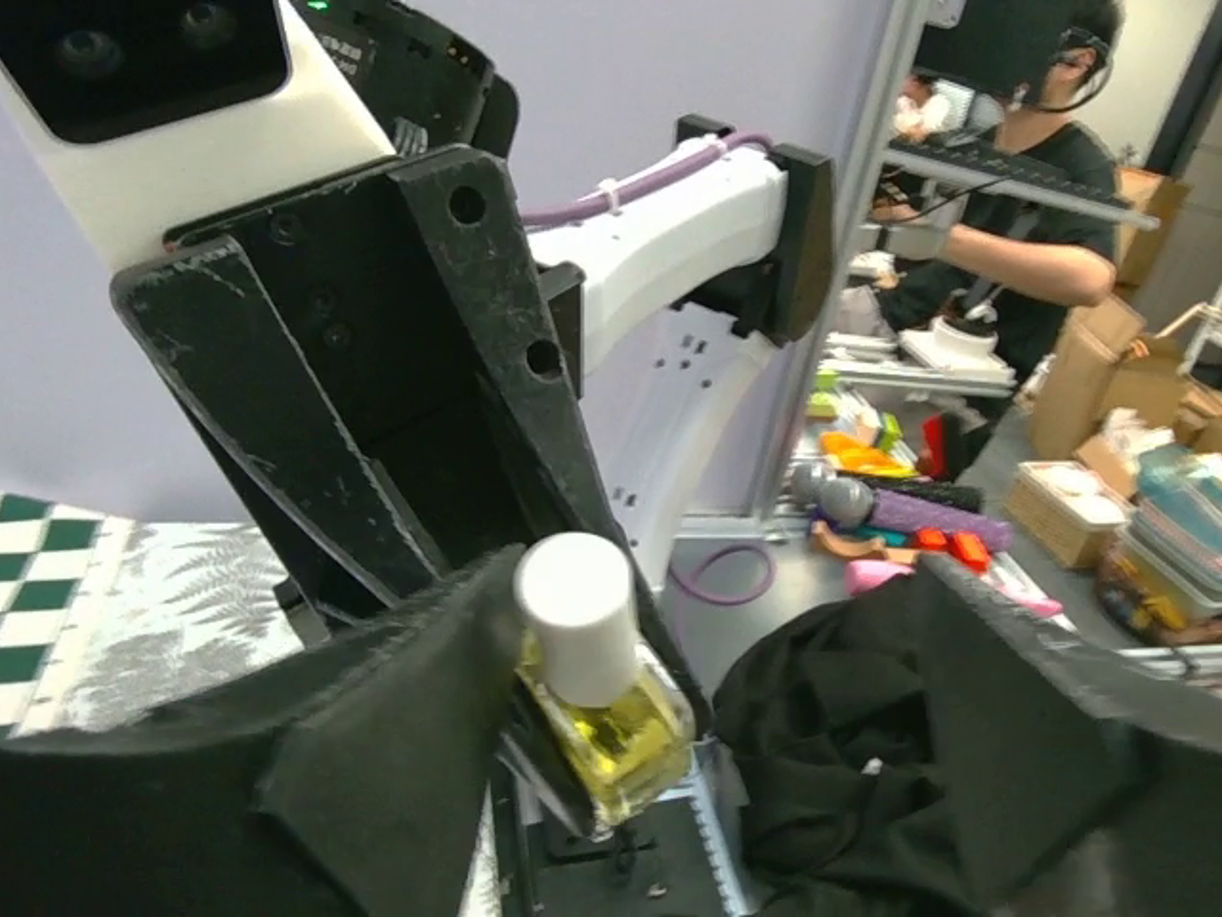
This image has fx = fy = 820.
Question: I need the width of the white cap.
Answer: 15mm.

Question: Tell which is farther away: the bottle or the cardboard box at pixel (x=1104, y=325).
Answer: The cardboard box.

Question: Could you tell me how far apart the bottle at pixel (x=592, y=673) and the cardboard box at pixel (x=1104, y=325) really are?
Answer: 3313mm.

